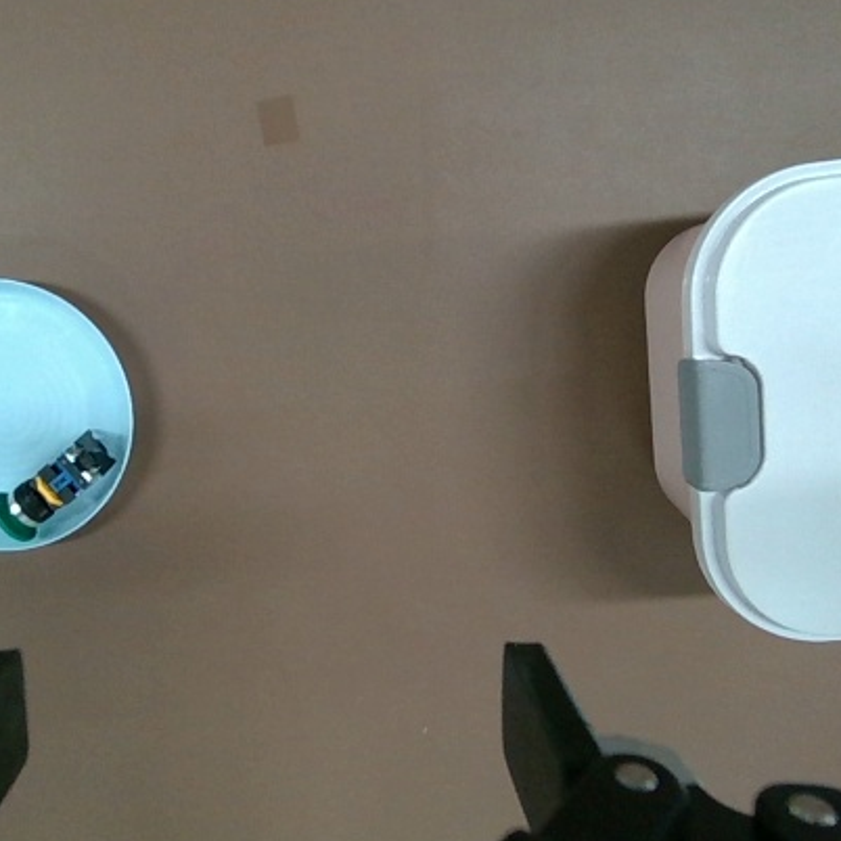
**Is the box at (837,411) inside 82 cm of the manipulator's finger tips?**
yes

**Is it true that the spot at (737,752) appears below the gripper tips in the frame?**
yes

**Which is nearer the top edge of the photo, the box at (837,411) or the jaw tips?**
the box at (837,411)

